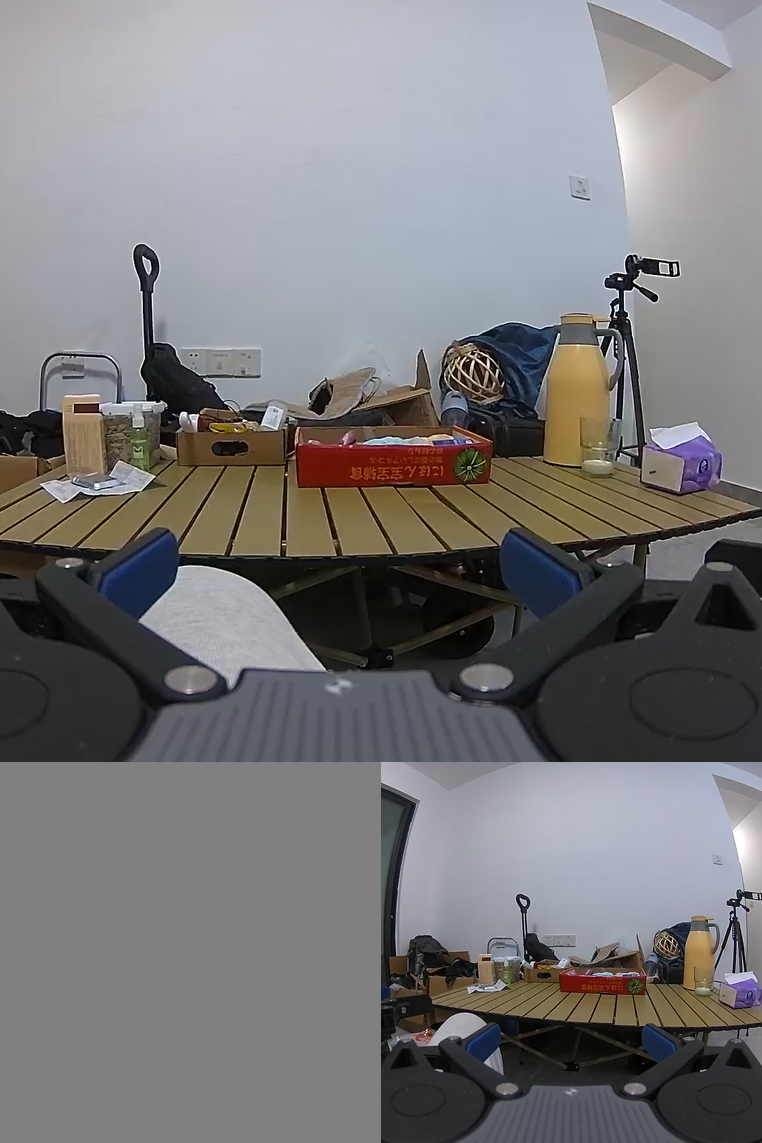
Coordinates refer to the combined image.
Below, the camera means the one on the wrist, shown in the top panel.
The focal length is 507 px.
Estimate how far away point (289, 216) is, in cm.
152.7
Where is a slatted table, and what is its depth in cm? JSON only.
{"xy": [344, 518], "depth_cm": 64.4}
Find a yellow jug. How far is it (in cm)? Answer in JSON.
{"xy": [577, 390], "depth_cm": 91.6}
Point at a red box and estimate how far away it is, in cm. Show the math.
Position in the image: (392, 466)
Endpoints: (294, 457), (492, 457)
Span in pixels = 492 - 294 = 198 px
True span ~ 32.4 cm
Distance from the camera = focal length * true span / span in pixels = 507 * 32.4 / 198 = 83.0 cm
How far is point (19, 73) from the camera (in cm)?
132.7
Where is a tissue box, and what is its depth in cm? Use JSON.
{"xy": [680, 466], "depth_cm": 66.9}
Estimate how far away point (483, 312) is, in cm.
161.5
